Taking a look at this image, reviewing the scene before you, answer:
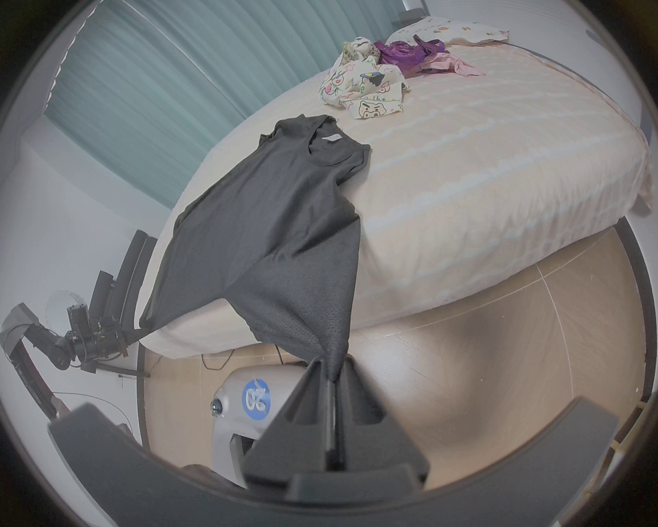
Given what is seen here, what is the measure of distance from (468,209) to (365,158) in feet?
0.460

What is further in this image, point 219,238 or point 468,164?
point 219,238

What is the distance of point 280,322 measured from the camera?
15.4 centimetres

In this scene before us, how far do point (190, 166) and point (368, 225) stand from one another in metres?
2.348

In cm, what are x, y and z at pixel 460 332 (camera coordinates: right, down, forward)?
(37.2, 19.6, 41.0)

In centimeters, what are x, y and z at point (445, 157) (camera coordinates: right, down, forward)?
(13.6, -12.2, 16.3)

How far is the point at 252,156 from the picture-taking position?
1.324 ft

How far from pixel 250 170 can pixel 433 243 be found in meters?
0.403

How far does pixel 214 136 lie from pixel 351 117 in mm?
1836

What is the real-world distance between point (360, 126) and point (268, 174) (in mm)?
192

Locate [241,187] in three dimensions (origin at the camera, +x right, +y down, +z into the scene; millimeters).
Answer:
(-193, -167, 348)

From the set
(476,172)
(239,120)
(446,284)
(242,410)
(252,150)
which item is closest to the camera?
(476,172)

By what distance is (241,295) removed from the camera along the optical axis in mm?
199

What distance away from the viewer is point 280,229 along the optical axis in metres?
0.210

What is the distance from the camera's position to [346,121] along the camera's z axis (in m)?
0.295

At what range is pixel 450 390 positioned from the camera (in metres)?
0.357

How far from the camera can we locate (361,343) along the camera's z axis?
20.84 inches

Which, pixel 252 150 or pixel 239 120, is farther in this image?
pixel 239 120

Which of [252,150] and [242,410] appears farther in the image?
[252,150]

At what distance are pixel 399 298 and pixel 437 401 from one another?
0.420 metres

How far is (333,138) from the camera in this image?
273 millimetres

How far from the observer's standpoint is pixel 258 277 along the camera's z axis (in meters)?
0.191

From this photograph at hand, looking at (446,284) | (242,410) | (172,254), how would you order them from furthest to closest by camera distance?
(172,254), (242,410), (446,284)
